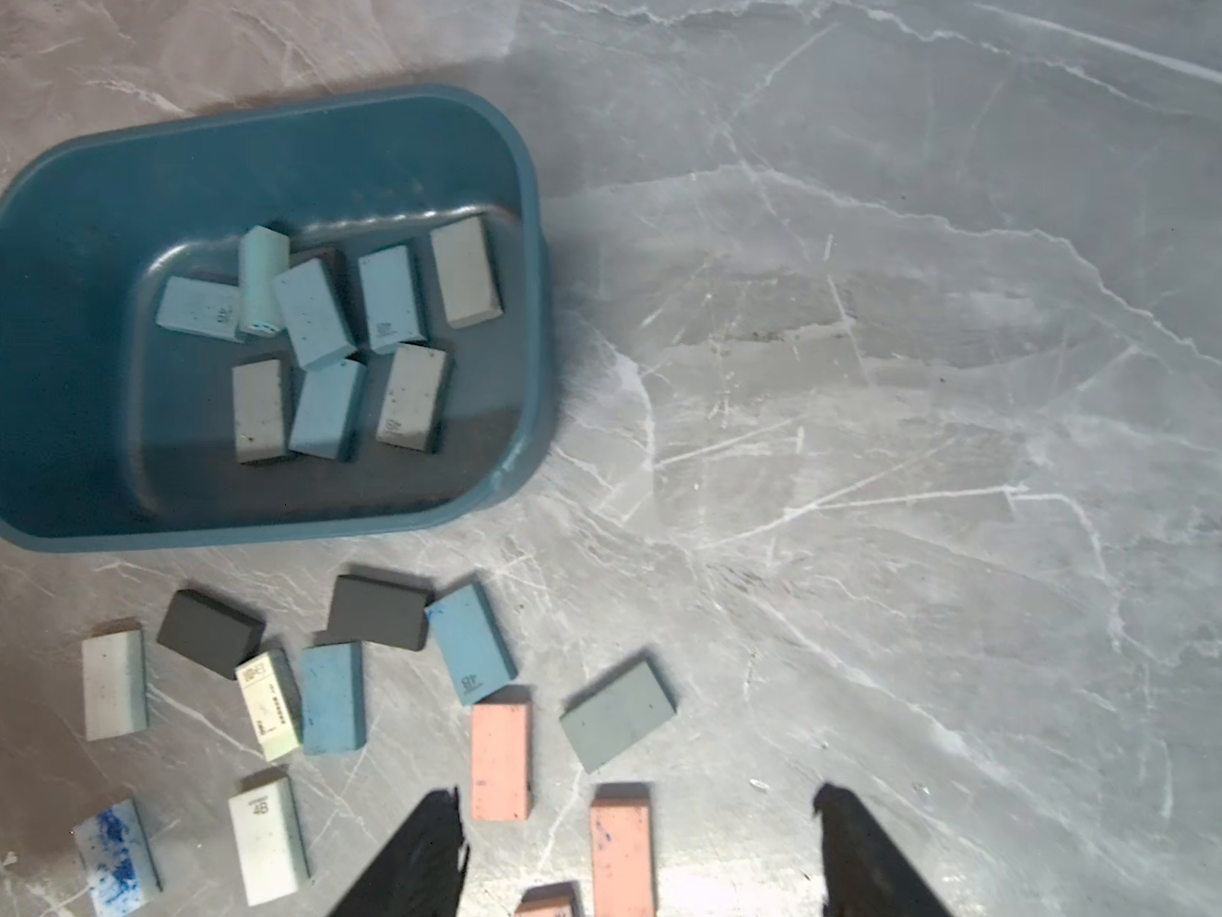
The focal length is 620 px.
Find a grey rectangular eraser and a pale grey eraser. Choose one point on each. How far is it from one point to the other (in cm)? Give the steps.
Grey rectangular eraser: pixel (207, 632), depth ≈ 29.0 cm
Pale grey eraser: pixel (416, 371), depth ≈ 28.8 cm
Gap in the image plane ≈ 15.0 cm
Depth gap = 29.0 - 28.8 = 0.2 cm
Total distance = √(gap in the image plane² + depth gap²) = √(15.0² + 0.2²) = 15.0 cm
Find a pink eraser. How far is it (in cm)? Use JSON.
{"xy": [503, 720], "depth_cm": 26.7}
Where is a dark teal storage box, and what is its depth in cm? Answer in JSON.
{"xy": [97, 435], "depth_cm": 30.1}
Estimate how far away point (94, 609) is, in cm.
30.9
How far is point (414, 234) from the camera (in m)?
0.31
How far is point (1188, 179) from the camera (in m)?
0.27
